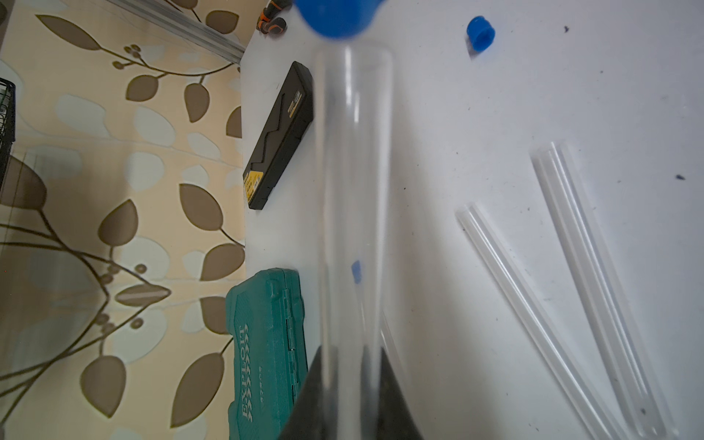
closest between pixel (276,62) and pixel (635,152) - Pixel (635,152)
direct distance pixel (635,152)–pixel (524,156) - 5 cm
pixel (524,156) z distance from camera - 17 cm
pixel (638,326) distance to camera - 12 cm
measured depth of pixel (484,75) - 19 cm
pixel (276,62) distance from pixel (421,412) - 56 cm
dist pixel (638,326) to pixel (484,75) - 17 cm
